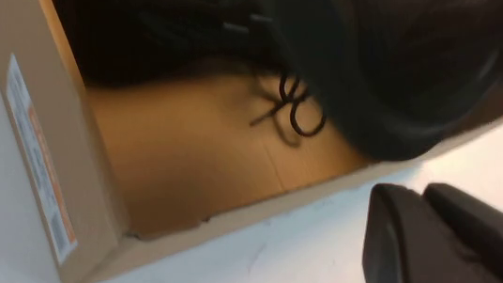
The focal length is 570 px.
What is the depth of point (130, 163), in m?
0.380
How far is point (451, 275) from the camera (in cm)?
7.5
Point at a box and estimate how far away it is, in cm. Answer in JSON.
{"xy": [144, 172], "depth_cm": 38.1}
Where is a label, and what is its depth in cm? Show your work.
Position in the image: (18, 95)
Opposite edges: (9, 63), (68, 253)
Apparent size = √((68 − 9)² + (253 − 63)²) = 199 px
True size ≈ 11.2 cm
Depth = focal length × true size ÷ apparent size = 570 × 11.2 ÷ 199 = 32.1 cm
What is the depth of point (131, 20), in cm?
36.0
